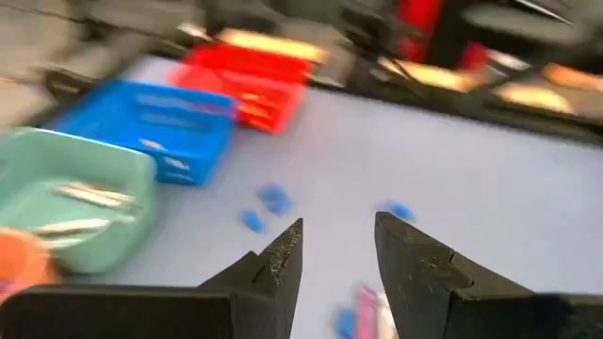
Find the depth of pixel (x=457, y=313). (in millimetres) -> Around 56 millimetres
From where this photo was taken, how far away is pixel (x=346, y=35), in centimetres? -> Around 43.7 centimetres
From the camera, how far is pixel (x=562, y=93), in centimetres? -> Around 53.7 centimetres
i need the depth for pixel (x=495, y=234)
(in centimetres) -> Around 30.7 centimetres
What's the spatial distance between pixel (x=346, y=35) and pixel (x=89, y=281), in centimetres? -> Around 41.6 centimetres
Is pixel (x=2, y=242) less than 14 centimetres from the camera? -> No
